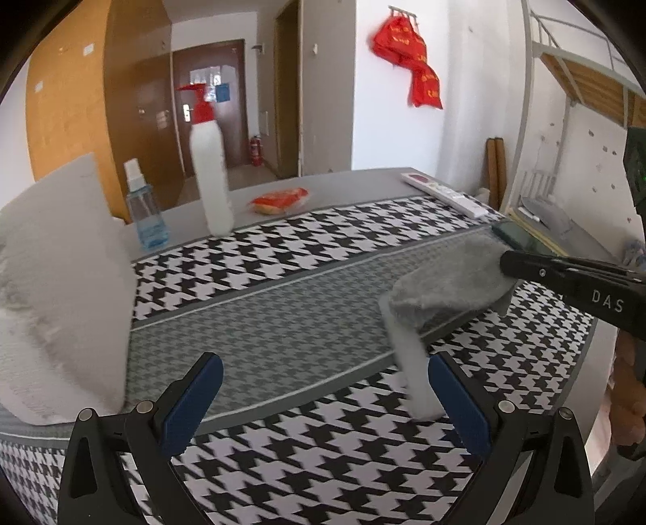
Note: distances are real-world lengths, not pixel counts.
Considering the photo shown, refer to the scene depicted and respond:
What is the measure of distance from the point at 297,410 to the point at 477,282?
15.3cm

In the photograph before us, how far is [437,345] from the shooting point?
0.581ft

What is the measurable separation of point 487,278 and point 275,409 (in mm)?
173

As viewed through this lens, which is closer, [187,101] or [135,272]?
[135,272]

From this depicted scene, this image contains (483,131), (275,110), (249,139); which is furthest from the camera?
(249,139)

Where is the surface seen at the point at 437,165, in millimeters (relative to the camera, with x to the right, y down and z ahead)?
(806, -826, 1518)

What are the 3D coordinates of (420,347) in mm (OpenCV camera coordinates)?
(74, 51, 176)

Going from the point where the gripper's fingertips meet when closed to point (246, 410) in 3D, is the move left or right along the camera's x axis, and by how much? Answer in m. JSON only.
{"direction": "left", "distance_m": 0.050}

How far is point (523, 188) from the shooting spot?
1068 millimetres

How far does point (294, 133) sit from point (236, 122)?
1275mm

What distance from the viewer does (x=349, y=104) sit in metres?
1.09

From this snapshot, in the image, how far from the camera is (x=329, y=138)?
1.42m

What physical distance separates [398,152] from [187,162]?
302.5 cm

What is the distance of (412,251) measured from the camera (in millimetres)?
273

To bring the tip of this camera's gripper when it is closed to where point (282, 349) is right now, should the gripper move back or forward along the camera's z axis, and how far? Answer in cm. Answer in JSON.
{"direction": "forward", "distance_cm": 4.7}

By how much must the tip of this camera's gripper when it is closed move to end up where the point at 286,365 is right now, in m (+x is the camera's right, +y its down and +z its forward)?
(-0.026, 0.025, 0.037)

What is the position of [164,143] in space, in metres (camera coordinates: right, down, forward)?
(-1.664, -1.422, 1.894)

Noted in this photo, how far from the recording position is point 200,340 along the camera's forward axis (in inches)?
7.09

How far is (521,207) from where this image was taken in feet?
3.60

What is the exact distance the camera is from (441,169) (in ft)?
5.10

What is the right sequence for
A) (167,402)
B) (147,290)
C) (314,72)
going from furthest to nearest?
(314,72), (147,290), (167,402)

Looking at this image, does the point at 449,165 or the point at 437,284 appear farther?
the point at 449,165

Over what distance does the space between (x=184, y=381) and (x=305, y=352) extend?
106 millimetres

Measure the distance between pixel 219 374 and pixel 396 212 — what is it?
33.0 centimetres

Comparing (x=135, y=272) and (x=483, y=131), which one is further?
(x=483, y=131)

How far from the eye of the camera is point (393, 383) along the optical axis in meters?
0.15

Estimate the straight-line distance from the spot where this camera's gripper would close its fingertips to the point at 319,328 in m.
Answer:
0.06
